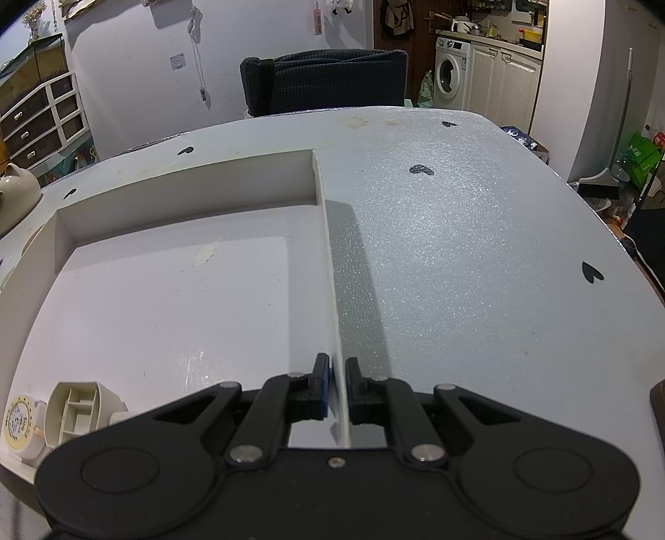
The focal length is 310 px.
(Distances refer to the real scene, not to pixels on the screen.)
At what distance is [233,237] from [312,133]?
0.777 ft

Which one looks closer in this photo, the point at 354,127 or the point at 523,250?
the point at 523,250

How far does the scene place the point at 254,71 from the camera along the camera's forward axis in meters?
0.52

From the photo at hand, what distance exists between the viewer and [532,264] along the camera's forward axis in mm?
219

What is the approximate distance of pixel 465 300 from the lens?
197 millimetres

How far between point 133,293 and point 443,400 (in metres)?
0.24

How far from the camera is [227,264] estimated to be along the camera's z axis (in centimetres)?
22.8

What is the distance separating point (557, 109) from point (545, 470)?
5.950 ft

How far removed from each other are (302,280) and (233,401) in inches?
5.60

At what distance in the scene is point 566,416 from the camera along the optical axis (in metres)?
0.14

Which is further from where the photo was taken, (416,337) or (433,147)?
(433,147)

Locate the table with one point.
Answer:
(477, 249)

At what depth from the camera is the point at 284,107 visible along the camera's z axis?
588 mm

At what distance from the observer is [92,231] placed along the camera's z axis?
26.7 cm

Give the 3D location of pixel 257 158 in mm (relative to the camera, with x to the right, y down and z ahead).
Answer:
(-72, -114, 250)

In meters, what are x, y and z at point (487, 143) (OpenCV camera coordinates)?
(0.217, -0.213, 0.382)

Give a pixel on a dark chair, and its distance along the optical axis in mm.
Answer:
(324,81), 555 mm

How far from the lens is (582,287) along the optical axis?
0.655 ft

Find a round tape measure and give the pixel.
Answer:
(18, 420)

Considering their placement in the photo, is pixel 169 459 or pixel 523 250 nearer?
pixel 169 459
